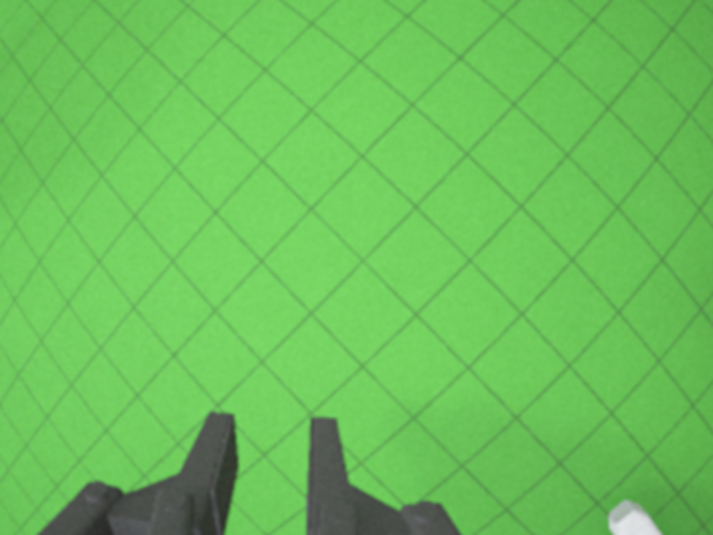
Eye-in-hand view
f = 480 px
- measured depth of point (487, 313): 0.157 metres.
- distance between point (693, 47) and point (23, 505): 0.372 metres.
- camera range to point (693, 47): 0.145 metres.
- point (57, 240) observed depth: 0.180 metres.
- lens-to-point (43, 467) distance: 0.182 metres.
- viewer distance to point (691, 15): 0.144 metres.
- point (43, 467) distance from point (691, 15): 0.349 metres.
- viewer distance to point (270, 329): 0.166 metres.
